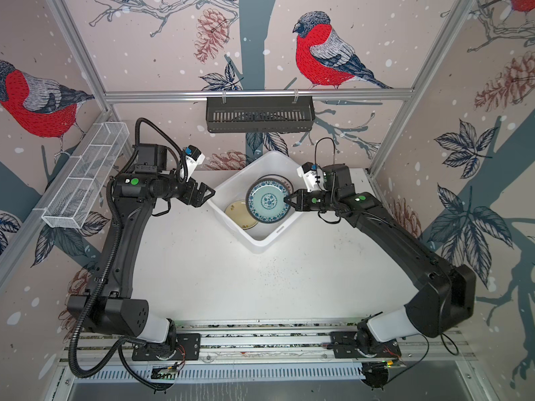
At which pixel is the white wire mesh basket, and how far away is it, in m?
(74, 202), 0.725 m
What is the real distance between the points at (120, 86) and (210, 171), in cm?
53.9
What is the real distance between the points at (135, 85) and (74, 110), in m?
0.237
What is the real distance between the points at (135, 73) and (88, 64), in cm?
14.9
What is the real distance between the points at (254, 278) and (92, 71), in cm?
94.0
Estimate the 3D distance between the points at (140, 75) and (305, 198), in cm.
75.5
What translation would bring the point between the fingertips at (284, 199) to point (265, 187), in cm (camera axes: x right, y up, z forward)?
-6.3, 3.9, 1.0
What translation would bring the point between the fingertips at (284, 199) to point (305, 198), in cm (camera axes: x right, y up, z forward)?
4.5, 0.4, -9.4
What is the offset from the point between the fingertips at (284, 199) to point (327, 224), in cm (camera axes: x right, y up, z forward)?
10.5, -6.7, -10.6
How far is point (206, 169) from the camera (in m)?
1.267
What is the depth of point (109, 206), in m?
0.462
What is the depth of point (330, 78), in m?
0.929
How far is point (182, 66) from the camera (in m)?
0.892
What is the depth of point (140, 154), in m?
0.546
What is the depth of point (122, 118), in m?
1.036
